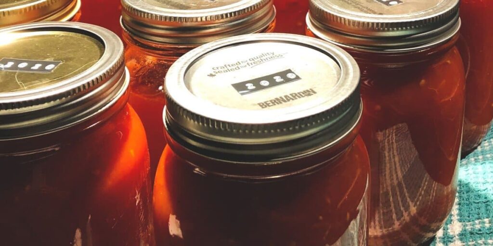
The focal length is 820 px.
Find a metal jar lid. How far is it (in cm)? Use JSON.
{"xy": [263, 97], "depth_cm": 30.3}
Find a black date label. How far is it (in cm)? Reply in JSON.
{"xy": [266, 82], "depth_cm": 31.4}
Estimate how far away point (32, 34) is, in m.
0.358
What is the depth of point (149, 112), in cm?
37.6
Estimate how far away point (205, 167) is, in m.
0.296
